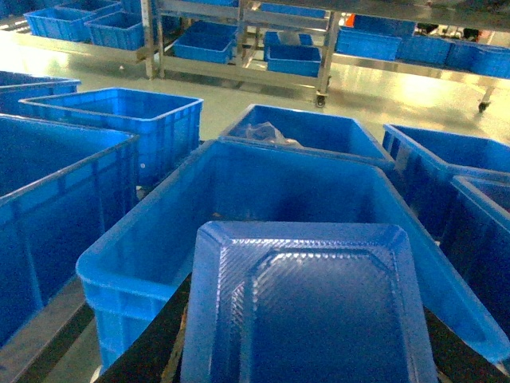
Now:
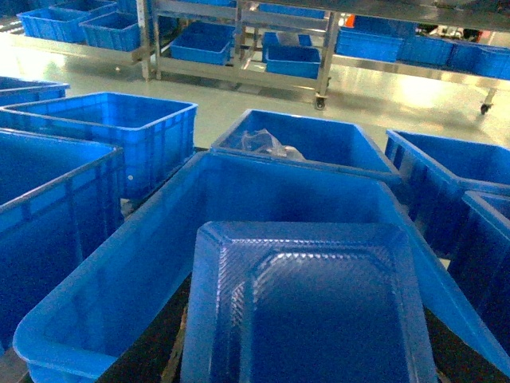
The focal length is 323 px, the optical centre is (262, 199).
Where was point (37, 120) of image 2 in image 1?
[56, 112]
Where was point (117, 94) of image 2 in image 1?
[126, 90]
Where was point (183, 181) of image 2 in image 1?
[196, 163]
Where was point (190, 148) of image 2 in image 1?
[196, 140]
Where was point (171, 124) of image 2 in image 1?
[180, 117]
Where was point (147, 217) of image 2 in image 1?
[168, 189]
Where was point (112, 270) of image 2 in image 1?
[143, 229]
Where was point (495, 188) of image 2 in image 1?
[481, 173]
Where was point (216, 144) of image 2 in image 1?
[223, 133]
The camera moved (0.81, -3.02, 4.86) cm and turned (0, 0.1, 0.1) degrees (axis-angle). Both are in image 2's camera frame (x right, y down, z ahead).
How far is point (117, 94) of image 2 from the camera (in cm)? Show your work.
Match in image 1: (126, 90)
Lens distortion: small
Without the rotation = (126, 90) rotated by (0, -0.1, -0.1) degrees = (125, 90)
Shift in x = 125 - 117 = 8 px, too small to triangulate
Depth by eye ~ 101.6 cm
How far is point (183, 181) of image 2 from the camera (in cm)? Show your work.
Match in image 1: (196, 163)
Lens distortion: small
Without the rotation = (196, 163) rotated by (0, -0.1, -0.1) degrees = (195, 163)
Shift in y = 163 - 181 = -18 px
Pixels from centre = 163 - 199 = -36 px
Depth = (focal length * move down - pixels from centre * move ahead) / shift = (323 * (-3.02) - (-36) * 4.86) / (-18) = (-975.46 - (-174.96)) / (-18) = -800.5 / (-18) = 44.5 cm
